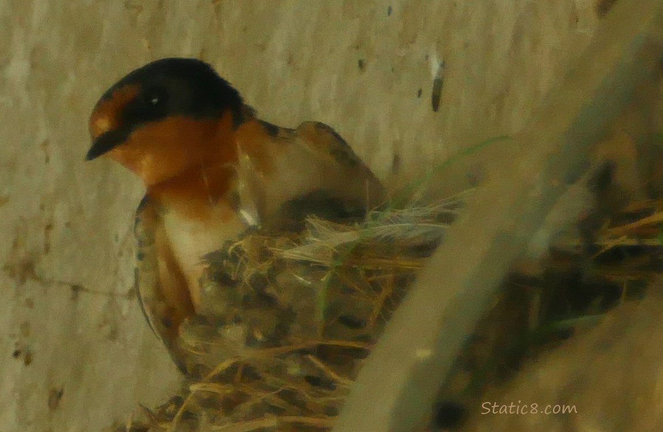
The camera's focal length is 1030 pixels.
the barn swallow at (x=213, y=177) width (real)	5.9 cm
